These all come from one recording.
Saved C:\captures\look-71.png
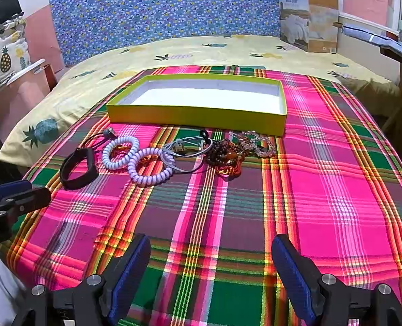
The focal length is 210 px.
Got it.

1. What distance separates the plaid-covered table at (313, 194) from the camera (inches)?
7.6 inches
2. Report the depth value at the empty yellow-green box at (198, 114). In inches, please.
11.2 inches
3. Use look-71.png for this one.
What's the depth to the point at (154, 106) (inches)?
11.5 inches
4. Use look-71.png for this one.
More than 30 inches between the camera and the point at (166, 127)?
no
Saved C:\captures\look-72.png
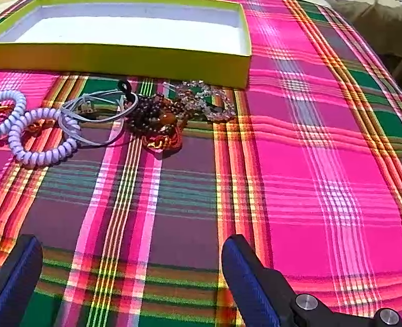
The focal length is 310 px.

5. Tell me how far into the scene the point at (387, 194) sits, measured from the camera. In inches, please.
8.3 inches
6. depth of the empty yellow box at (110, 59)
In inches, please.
10.2 inches
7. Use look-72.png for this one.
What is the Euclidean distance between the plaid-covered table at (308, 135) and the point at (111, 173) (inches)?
6.3 inches
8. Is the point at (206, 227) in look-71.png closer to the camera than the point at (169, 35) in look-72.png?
yes
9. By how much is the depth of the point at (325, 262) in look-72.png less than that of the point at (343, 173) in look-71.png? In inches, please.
1.8 inches
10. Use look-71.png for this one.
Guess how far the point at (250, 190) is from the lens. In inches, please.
8.1 inches
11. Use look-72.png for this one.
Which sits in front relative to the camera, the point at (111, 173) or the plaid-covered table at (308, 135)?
the point at (111, 173)
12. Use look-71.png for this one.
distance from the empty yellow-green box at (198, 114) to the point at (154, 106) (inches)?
2.6 inches
